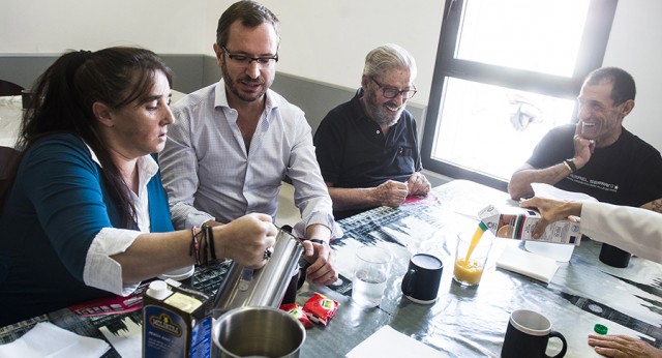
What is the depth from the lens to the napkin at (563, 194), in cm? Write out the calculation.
Edges: (532, 189), (596, 199)
Actual span parallel to the image plane ≈ 23.6 cm
Span in the image = sqrt((596 - 532)^2 + (199 - 189)^2) = 65 px
Focal length ≈ 480 px
Distance from the camera = focal length * actual span / span in the image = 480 * 23.6 / 65 = 174.3 cm
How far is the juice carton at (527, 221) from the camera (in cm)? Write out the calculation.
Edges: (478, 218), (580, 231)
Actual span parallel to the image plane ≈ 31.2 cm
Span in the image = sqrt((580 - 478)^2 + (231 - 218)^2) = 103 px
Distance from the camera = focal length * actual span / span in the image = 480 * 31.2 / 103 = 145.4 cm
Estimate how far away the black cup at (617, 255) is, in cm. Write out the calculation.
Edges: (599, 252), (629, 262)
Actual span parallel to the image plane ≈ 10.4 cm
Span in the image = sqrt((629 - 599)^2 + (262 - 252)^2) = 32 px
Distance from the camera = focal length * actual span / span in the image = 480 * 10.4 / 32 = 156.0 cm
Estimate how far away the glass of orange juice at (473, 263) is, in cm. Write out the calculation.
Edges: (472, 231), (466, 286)
Actual span parallel to the image plane ≈ 15.3 cm
Span in the image = sqrt((472 - 466)^2 + (286 - 231)^2) = 55 px
Distance from the camera = focal length * actual span / span in the image = 480 * 15.3 / 55 = 133.5 cm
